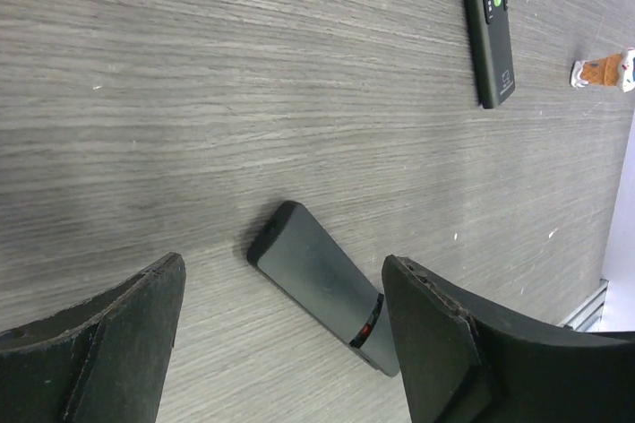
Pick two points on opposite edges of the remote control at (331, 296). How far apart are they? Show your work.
Real size: about 3.6 cm
Opposite edges: (314, 316), (356, 268)
Size in the image = sqrt((356 - 314)^2 + (316 - 268)^2) = 64 px
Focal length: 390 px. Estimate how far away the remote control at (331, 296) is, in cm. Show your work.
Depth = focal length * real size / size in the image = 390 * 3.6 / 64 = 21.9 cm
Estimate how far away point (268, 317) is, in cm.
20.3
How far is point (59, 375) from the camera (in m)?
0.065
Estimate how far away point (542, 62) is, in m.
0.357
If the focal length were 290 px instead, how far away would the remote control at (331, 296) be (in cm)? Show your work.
Depth = focal length * real size / size in the image = 290 * 3.6 / 64 = 16.3 cm
